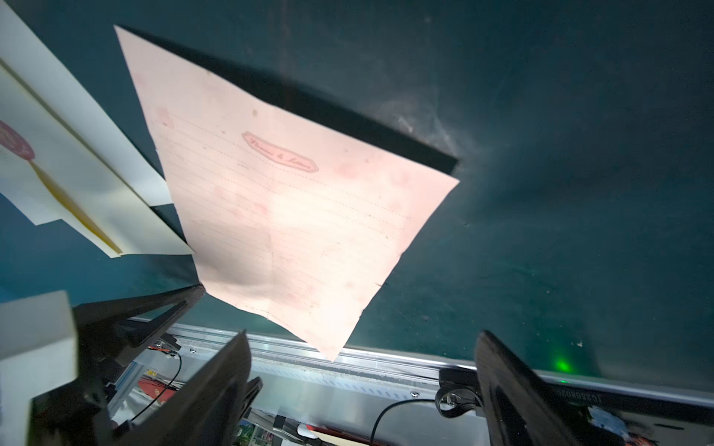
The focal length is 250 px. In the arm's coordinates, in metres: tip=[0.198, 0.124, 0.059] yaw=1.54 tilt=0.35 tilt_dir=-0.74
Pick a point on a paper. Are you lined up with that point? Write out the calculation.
Paper: at (303, 209)
Where the gripper would land: (382, 238)
Gap right in the image ≈ -0.043 m
Gap up in the image ≈ 0.011 m
Image right, in the arm's axes = (cos(yaw), sin(yaw)) = (cos(1.54), sin(1.54)) = (0.031, 1.000)
Image up, in the arm's axes = (-sin(yaw), cos(yaw)) = (-1.000, 0.031)
Move = gap right × image right + gap up × image up = -0.043 × (0.031, 1.000) + 0.011 × (-1.000, 0.031) = (-0.012, -0.043) m
New position = tip + move = (0.198, 0.124) + (-0.012, -0.043) = (0.186, 0.081) m
Length of the move = √((-0.012)² + (-0.043)²) = 0.045 m
Lined up (within 0.02 m)? 0.045 ≥ 0.02, so no
